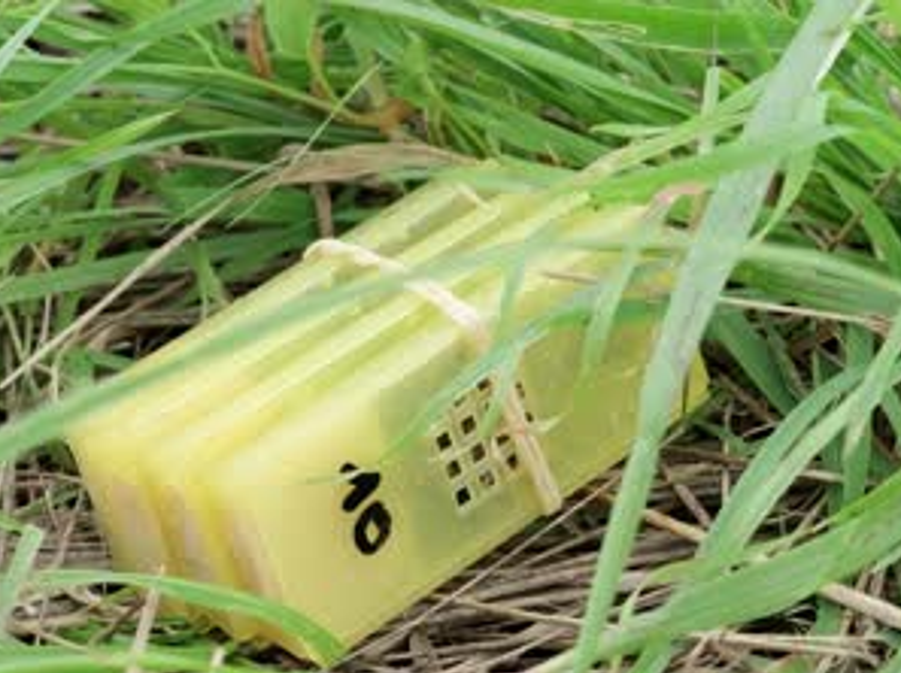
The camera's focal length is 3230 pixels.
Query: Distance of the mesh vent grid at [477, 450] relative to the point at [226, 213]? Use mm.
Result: 78 mm
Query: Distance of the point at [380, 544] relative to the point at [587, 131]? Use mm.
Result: 83 mm
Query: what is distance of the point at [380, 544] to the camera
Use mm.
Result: 458 mm
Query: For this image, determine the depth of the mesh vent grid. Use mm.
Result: 469 mm
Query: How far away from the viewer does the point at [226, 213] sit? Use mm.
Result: 523 mm
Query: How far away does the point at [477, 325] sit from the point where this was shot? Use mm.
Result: 464 mm
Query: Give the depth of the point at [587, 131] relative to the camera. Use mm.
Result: 504 mm
